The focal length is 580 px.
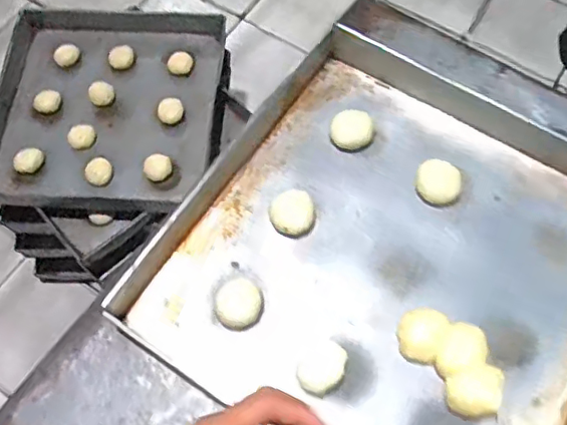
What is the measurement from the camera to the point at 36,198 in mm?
1150

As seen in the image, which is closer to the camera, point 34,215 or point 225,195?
point 225,195

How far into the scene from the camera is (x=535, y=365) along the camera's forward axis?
2.000ft

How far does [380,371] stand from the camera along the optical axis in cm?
61.7

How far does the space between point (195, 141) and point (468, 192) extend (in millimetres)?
645

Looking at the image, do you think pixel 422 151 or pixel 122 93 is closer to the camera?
pixel 422 151

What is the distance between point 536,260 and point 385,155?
0.211 meters

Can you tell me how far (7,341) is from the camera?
1.343 metres

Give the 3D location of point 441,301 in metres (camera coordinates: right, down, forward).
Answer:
(0.175, 0.098, 0.644)

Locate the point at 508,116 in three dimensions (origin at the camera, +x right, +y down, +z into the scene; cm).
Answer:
(28.6, -12.2, 73.9)

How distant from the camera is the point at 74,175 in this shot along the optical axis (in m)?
1.162

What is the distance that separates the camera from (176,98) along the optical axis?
1.220 m

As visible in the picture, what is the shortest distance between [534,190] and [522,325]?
16.4 centimetres

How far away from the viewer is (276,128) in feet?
2.396

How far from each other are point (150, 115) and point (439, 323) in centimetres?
81.0

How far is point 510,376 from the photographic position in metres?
0.613

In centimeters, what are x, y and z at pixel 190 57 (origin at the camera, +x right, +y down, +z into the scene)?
(-19.5, -32.5, 122.8)

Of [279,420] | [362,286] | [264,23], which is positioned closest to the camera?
[279,420]

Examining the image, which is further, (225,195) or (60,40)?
(60,40)

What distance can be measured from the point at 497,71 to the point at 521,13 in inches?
47.46

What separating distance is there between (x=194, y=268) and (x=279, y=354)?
136 mm

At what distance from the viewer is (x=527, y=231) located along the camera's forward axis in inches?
26.13

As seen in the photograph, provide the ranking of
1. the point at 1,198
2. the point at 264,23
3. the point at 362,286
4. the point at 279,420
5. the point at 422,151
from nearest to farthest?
the point at 279,420 → the point at 362,286 → the point at 422,151 → the point at 1,198 → the point at 264,23
